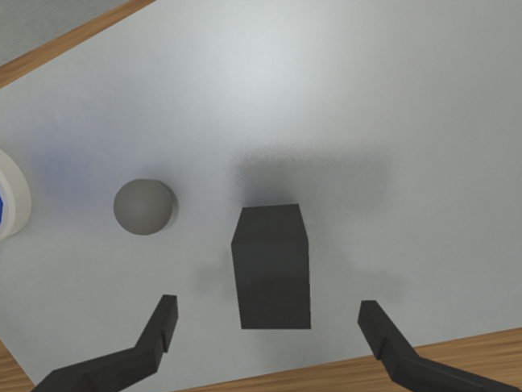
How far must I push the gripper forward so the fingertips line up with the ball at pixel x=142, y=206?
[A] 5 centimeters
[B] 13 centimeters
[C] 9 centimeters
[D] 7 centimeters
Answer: [C] 9 centimeters
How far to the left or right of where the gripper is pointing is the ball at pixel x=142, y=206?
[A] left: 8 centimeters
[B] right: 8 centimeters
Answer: [A] left: 8 centimeters
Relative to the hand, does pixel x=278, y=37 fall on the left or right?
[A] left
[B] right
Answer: [B] right
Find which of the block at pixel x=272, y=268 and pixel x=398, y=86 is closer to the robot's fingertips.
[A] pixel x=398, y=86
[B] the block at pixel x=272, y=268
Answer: [B] the block at pixel x=272, y=268
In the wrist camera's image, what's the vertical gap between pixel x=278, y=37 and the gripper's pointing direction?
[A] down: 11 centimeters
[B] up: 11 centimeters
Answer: [B] up: 11 centimeters
